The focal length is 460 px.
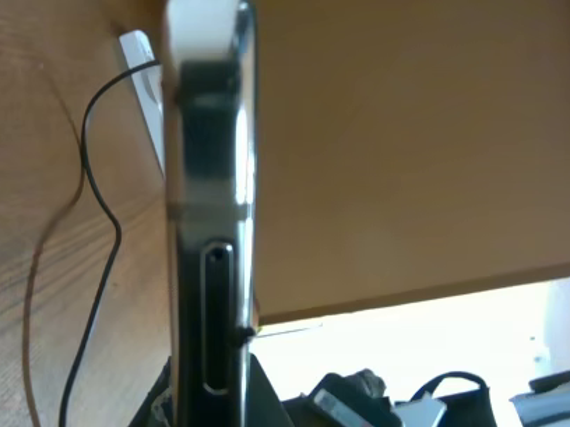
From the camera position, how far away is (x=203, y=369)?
5.9 centimetres

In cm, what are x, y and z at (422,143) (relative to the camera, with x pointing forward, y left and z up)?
(92.6, -26.3, 13.7)

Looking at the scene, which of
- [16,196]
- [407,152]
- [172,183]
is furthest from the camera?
[407,152]

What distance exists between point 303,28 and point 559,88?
0.482 m

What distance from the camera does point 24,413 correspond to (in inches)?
9.43

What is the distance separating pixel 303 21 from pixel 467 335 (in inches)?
95.88

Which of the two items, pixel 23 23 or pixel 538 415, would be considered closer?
pixel 23 23

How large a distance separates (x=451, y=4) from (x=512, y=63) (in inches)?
6.10

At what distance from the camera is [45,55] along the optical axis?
1.213 feet

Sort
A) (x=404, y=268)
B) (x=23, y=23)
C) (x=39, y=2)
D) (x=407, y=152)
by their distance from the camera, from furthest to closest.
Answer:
1. (x=404, y=268)
2. (x=407, y=152)
3. (x=39, y=2)
4. (x=23, y=23)

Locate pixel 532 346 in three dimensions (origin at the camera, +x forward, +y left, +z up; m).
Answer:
(2.816, -1.416, -0.772)

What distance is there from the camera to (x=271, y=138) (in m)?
0.920

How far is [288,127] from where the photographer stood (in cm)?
91.5

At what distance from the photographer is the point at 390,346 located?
9.287 feet

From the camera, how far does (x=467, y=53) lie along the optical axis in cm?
88.7

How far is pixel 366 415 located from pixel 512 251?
2.914 ft

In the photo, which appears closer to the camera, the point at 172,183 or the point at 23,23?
the point at 172,183

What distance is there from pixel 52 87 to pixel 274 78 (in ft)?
1.883

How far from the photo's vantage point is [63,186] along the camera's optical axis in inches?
13.60

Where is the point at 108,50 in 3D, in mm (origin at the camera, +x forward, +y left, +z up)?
(527, 214, 198)

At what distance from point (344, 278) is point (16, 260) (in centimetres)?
80.9

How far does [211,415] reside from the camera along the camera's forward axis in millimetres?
60

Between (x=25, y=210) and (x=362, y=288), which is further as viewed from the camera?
(x=362, y=288)
